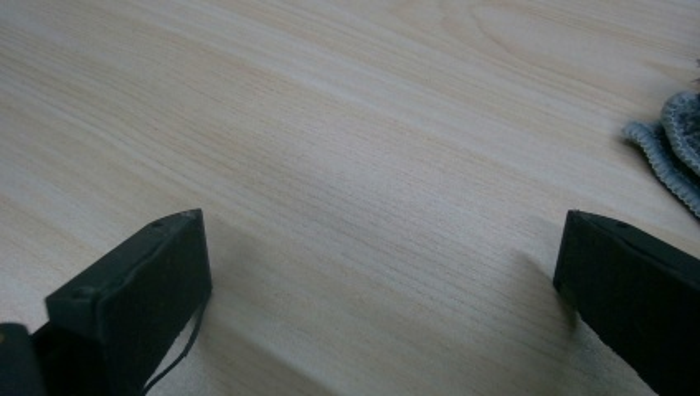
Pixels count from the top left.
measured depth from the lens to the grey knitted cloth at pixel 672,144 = 11 cm
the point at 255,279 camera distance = 10 cm
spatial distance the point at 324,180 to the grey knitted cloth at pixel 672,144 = 11 cm
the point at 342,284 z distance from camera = 10 cm
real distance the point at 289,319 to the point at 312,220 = 3 cm
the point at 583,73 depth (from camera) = 13 cm
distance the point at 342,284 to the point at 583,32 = 14 cm
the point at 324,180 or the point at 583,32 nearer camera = The point at 324,180
